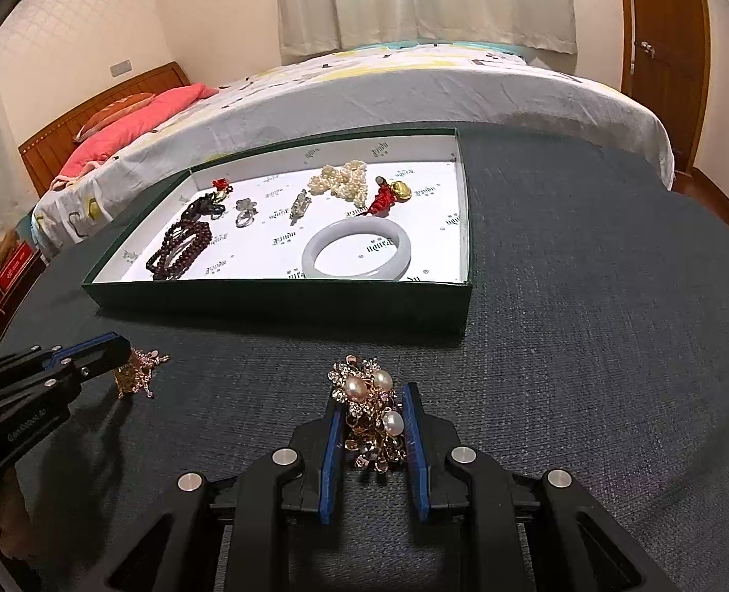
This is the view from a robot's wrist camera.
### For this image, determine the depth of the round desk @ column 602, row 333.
around 13.3 cm

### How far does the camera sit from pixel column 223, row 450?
around 12.8 cm

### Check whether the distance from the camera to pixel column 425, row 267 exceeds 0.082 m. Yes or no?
yes

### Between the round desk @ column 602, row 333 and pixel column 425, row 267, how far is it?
around 11.0 cm

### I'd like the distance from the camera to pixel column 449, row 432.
around 8.7 cm

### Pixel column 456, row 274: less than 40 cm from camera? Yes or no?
yes

